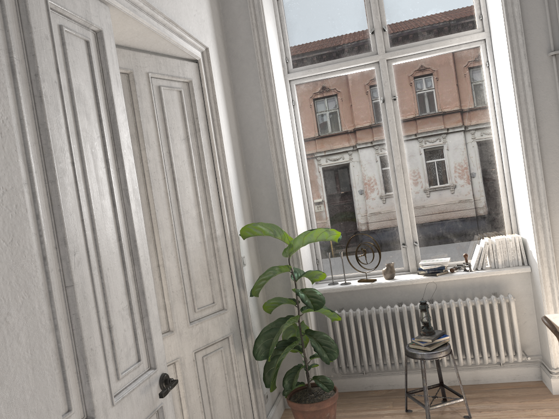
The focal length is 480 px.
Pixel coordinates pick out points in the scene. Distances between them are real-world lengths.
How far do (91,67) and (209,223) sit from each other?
4.68 feet

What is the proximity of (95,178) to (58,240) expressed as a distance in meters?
0.38

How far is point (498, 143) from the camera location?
13.5 feet

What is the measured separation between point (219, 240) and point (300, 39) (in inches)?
85.6

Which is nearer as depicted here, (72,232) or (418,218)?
(72,232)

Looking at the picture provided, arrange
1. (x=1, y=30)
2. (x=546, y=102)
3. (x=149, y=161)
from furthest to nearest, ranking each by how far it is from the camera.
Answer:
(x=546, y=102) → (x=149, y=161) → (x=1, y=30)

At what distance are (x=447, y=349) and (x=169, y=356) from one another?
1.97 meters

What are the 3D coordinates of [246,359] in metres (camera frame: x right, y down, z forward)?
(-0.23, 1.04, 3.44)

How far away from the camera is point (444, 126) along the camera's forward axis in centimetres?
421

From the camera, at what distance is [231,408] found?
330 cm

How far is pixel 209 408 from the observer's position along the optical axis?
3.15 metres

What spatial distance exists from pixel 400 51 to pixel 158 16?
2.28 m

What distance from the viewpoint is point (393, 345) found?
4.00 meters

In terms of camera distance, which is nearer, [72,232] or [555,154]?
[72,232]

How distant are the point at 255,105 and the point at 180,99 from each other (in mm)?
932

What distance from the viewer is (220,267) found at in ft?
11.0

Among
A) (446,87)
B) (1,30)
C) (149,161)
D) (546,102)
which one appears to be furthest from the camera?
(446,87)

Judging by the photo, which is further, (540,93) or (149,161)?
(540,93)

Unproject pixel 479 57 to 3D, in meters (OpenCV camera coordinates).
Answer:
(1.70, -1.33, 4.11)

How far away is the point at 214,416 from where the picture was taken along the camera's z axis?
3185 millimetres

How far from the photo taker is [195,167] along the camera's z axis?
329 centimetres

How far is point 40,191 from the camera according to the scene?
1.72 m

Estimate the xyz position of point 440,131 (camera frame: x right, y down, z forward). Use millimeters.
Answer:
(1400, -714, 4217)
